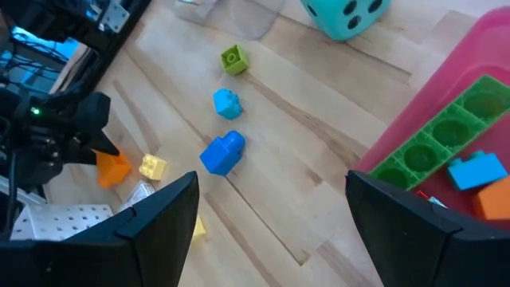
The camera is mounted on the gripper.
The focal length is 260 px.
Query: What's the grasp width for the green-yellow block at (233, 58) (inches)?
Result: I'd estimate 1.6 inches.
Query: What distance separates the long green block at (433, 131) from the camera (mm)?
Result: The long green block at (433, 131) sits about 221 millimeters away.
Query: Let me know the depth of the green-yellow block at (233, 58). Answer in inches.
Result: 14.8 inches.
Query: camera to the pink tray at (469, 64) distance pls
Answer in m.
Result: Its depth is about 0.243 meters.
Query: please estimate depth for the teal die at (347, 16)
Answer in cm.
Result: 27.0 centimeters.
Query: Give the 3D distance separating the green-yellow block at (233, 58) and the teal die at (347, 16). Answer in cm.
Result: Around 16.7 centimeters.
